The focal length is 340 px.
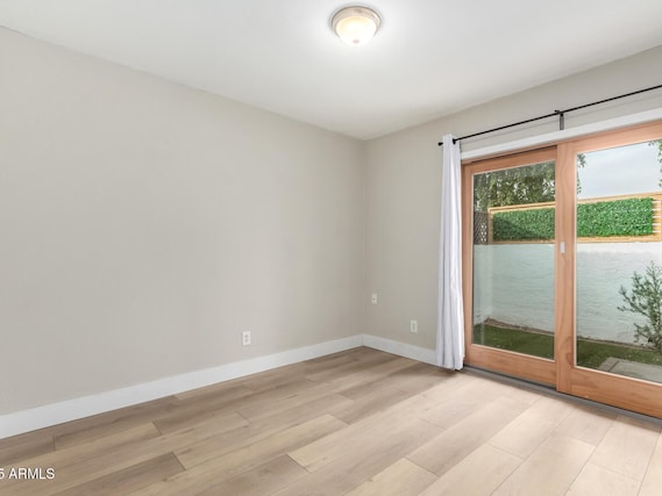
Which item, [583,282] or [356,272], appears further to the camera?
[356,272]

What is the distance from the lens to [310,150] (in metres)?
3.75

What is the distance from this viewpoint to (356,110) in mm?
3379

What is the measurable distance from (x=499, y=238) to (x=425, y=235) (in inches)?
29.0

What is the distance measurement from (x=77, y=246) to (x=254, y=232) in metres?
1.34

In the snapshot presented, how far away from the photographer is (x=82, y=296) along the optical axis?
2.44 meters

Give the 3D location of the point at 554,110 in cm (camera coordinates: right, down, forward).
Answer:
(179, -110, 268)

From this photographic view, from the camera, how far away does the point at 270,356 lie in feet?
11.1

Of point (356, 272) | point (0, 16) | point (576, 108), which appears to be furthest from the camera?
point (356, 272)

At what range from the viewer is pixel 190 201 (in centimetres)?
291

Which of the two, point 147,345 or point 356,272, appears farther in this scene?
point 356,272

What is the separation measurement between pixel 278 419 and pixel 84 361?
1.40m

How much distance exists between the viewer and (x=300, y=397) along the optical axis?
272 centimetres

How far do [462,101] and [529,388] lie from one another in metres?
2.58

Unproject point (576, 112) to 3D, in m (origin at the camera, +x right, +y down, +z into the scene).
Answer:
(1.88, -1.04, 2.56)

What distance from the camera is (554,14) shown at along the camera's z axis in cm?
194

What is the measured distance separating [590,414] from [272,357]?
2.62 meters

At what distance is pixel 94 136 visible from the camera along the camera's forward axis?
2.50m

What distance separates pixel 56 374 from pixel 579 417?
139 inches

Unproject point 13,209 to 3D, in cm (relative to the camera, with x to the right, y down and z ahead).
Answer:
(-198, -24, 223)

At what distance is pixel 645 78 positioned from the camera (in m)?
2.27

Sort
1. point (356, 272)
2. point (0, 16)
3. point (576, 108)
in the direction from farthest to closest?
point (356, 272), point (576, 108), point (0, 16)
